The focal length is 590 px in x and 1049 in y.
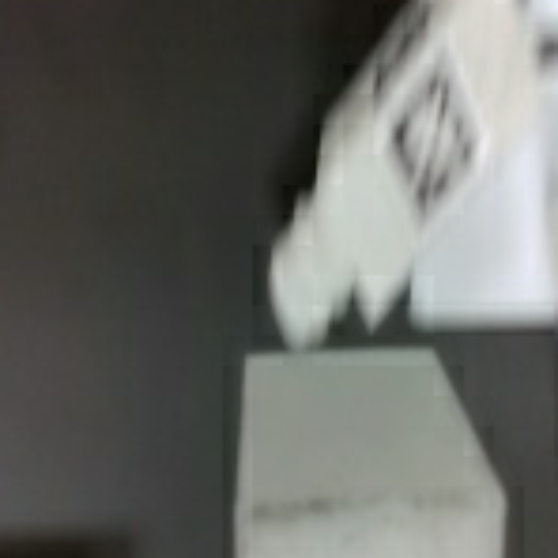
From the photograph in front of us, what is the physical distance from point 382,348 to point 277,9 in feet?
0.268

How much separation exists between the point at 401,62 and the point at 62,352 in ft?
0.483

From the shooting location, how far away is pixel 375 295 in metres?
0.188

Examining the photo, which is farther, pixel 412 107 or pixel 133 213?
pixel 133 213

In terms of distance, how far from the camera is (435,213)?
0.594ft

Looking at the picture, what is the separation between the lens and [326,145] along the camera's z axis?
0.644ft

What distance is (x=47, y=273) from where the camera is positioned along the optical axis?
9.21 inches

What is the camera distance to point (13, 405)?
249mm

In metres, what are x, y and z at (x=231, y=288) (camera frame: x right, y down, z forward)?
(-0.018, 0.002, 0.228)

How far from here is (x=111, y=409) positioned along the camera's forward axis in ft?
0.805

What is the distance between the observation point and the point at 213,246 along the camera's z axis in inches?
8.84

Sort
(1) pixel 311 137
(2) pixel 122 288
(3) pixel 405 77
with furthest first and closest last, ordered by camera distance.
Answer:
1. (2) pixel 122 288
2. (1) pixel 311 137
3. (3) pixel 405 77

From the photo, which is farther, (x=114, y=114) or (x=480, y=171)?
(x=114, y=114)

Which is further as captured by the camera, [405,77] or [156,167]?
[156,167]

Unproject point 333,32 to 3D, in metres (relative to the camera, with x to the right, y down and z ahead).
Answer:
(0.018, -0.047, 0.202)

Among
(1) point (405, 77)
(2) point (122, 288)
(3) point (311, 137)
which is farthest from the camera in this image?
(2) point (122, 288)

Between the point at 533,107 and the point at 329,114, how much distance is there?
0.068 m

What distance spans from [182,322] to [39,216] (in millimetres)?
56

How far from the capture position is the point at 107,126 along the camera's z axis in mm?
218

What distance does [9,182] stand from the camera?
22.7 cm

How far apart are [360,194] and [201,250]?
70mm

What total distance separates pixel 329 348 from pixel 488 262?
0.062 meters

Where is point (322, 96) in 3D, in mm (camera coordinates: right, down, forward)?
(15, -36, 207)
